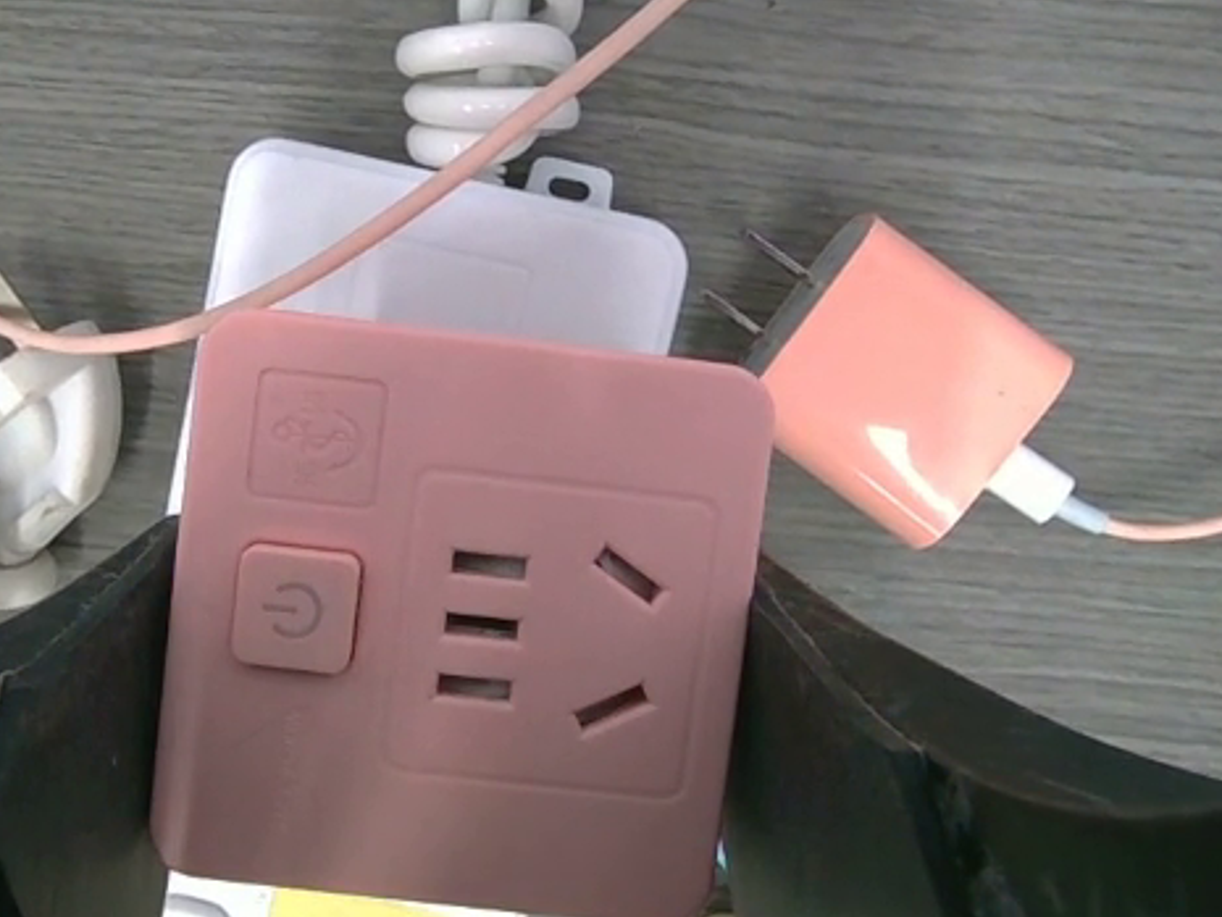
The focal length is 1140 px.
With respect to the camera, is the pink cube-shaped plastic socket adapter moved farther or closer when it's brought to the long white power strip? farther
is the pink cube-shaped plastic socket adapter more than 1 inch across yes
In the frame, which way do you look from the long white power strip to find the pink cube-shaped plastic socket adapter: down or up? down
